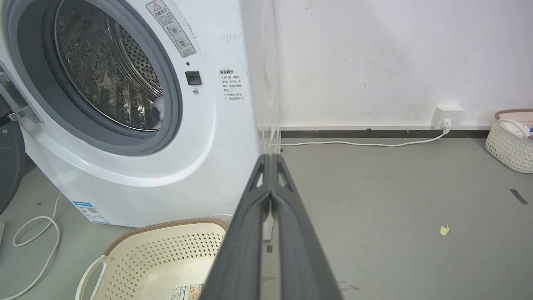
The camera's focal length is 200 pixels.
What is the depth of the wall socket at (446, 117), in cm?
75.5
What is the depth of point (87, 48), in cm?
49.5
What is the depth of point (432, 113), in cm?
83.1
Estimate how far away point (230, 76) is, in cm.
30.1
